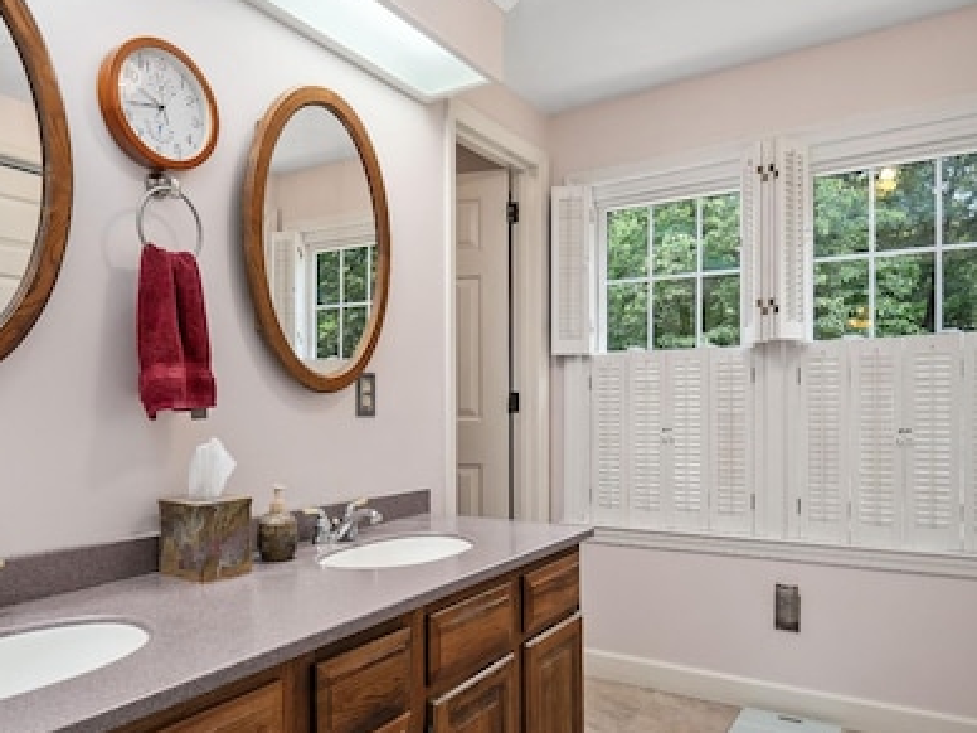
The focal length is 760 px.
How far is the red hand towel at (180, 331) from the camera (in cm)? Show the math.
Edges: (160, 247), (179, 412)
Actual size ≈ 34.5 cm
Size in pixels = √((179 − 160)² + (412 − 247)²) = 166 px
Distance from the camera = focal length × actual size / size in pixels = 760 × 34.5 / 166 = 158.0 cm
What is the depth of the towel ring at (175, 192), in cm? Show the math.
Edges: (151, 174), (201, 253)
Actual size ≈ 20.4 cm
Size in pixels = √((201 − 151)² + (253 − 174)²) = 93 px
Distance from the camera = focal length × actual size / size in pixels = 760 × 20.4 / 93 = 166.7 cm
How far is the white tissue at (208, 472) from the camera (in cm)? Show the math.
Edges: (211, 437), (211, 500)
Actual size ≈ 13.4 cm
Size in pixels = 500 − 437 = 63 px
Distance from the camera = focal length × actual size / size in pixels = 760 × 13.4 / 63 = 161.7 cm
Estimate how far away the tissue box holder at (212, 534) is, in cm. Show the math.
Edges: (157, 540), (254, 539)
Actual size ≈ 20.0 cm
Size in pixels = √((254 − 157)² + (540 − 539)²) = 97 px
Distance from the camera = focal length × actual size / size in pixels = 760 × 20.0 / 97 = 156.7 cm
